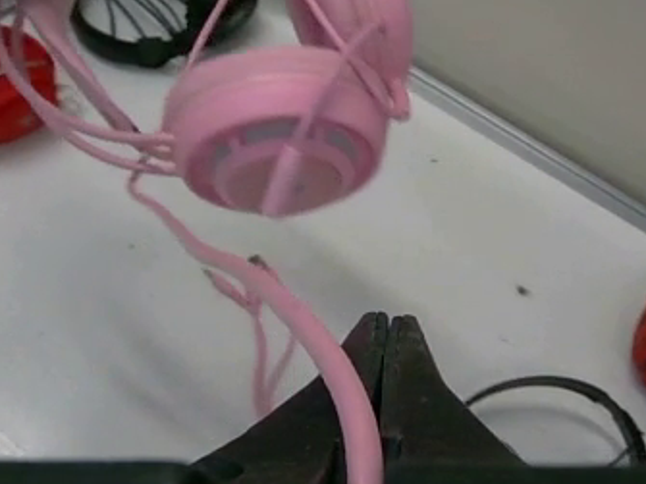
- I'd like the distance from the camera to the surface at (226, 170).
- Its depth is about 34.8 cm.
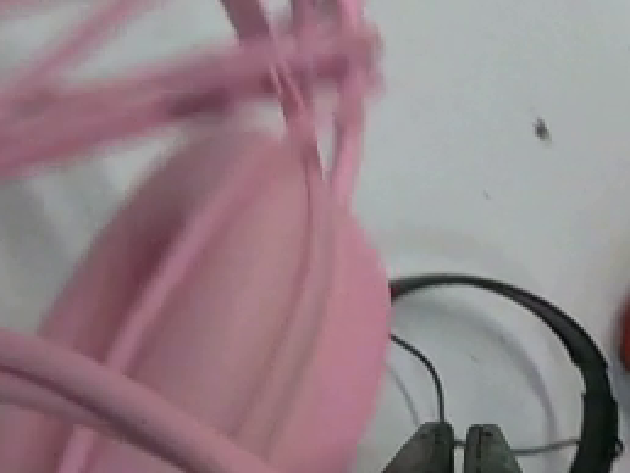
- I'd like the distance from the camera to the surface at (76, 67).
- Its depth is about 36.3 cm.
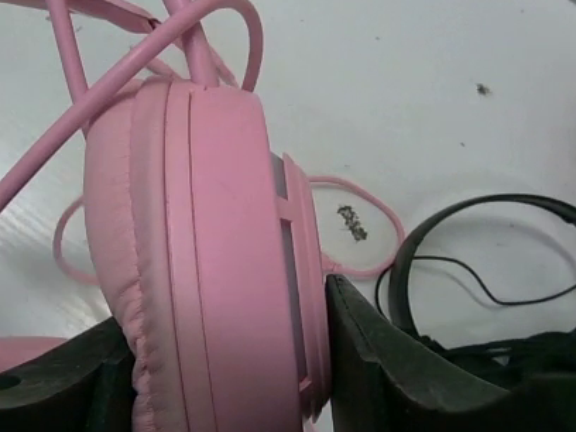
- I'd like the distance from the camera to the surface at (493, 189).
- Its depth is about 42.8 cm.
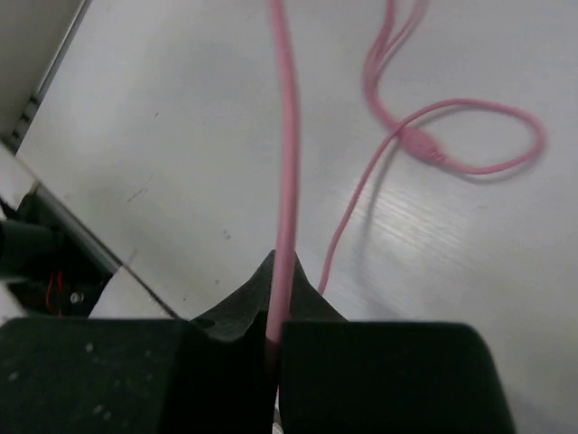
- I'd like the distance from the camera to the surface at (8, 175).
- Its depth is about 47.0 cm.
